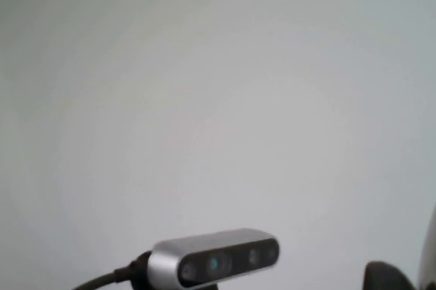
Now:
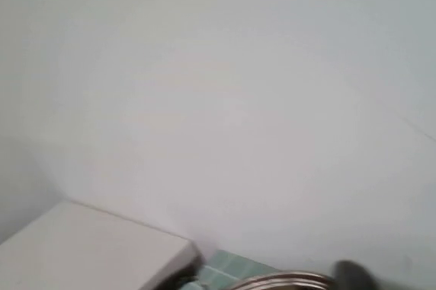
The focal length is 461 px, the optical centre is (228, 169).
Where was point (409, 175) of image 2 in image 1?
out of view
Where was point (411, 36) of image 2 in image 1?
out of view
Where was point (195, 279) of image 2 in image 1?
out of view
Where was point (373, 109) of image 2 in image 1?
out of view
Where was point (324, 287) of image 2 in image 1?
on the gripper
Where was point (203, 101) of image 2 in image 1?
[342, 250]
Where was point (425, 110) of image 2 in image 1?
out of view
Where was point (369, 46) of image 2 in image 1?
out of view
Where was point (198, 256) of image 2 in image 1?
out of view
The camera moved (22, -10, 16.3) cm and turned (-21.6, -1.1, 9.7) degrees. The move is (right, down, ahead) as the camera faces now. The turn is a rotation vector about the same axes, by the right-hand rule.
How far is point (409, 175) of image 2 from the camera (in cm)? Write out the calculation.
Match in image 1: out of view, so can't triangulate
Depth ≈ 43.0 cm
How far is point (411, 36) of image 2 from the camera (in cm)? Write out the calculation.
Match in image 1: out of view, so can't triangulate
Depth ≈ 34.4 cm
